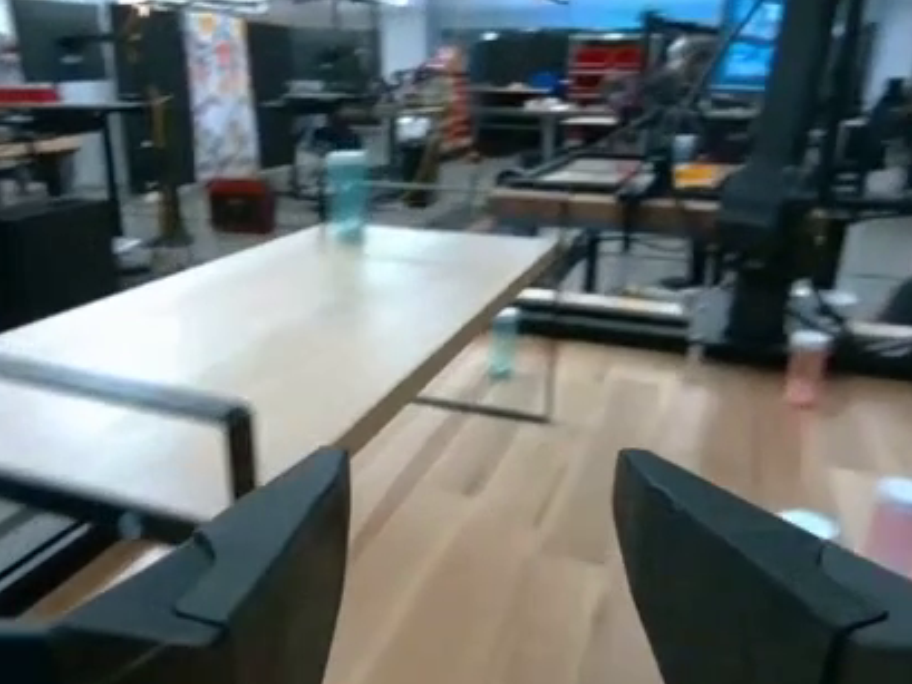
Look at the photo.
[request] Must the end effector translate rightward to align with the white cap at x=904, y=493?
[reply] yes
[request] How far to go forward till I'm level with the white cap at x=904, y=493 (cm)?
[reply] 21.8 cm
